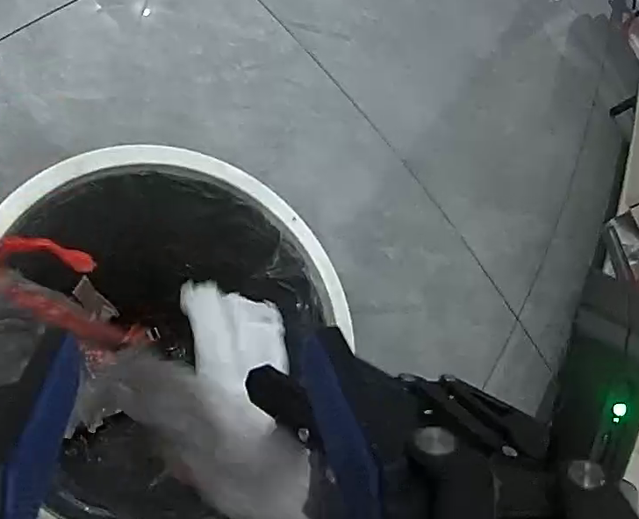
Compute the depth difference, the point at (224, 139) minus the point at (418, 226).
About -15.4 centimetres.
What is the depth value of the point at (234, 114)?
About 67.0 centimetres.
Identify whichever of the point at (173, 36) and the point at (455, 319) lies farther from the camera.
The point at (455, 319).
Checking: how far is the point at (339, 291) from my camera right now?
About 35.1 centimetres.
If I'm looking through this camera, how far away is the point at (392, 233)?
About 77.1 centimetres.
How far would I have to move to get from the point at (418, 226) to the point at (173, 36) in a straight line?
About 44.5 centimetres.
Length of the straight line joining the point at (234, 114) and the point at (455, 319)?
About 44.3 centimetres.
